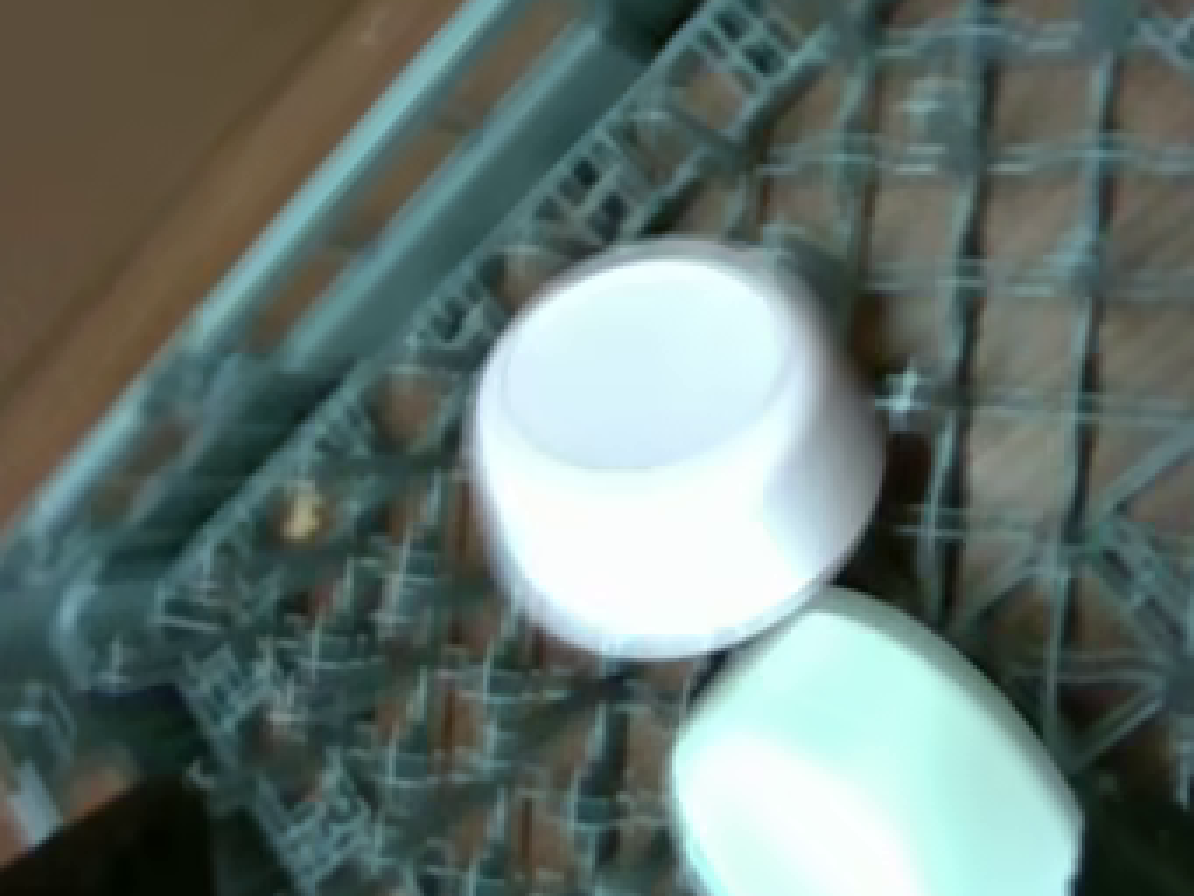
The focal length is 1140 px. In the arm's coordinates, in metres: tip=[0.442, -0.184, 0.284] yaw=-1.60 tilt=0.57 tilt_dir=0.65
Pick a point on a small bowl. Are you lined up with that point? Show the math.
Small bowl: pixel (677, 442)
Where the gripper would land: (984, 538)
Offset right in the image ≈ -0.067 m
Offset up in the image ≈ 0.030 m
Image right, in the arm's axes = (cos(yaw), sin(yaw)) = (cos(-1.60), sin(-1.60)) = (-0.029, -1.000)
Image up, in the arm's axes = (-sin(yaw), cos(yaw)) = (1.000, -0.029)
Move = offset right × image right + offset up × image up = -0.067 × (-0.029, -1.000) + 0.030 × (1.000, -0.029) = (0.032, 0.066) m
Goal = tip + move = (0.442, -0.184) + (0.032, 0.066) = (0.474, -0.118) m
Distance to move = √(0.032² + 0.066²) = 0.073 m
Lined up (within 0.02 m)? 0.073 ≥ 0.02, so no
